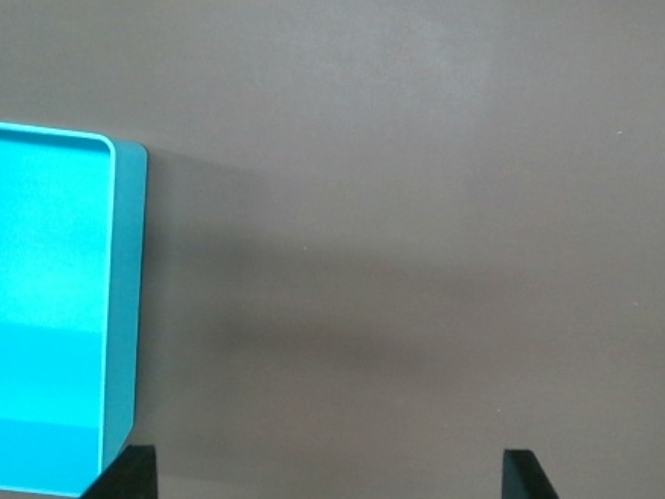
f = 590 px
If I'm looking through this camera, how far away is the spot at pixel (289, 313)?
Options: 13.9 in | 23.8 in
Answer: 23.8 in
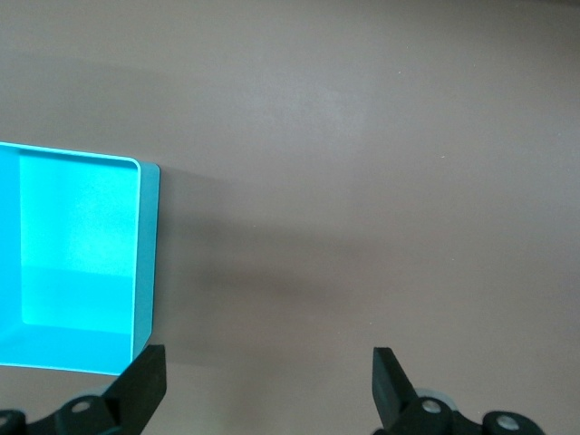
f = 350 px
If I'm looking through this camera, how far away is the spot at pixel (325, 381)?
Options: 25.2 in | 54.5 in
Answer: 25.2 in
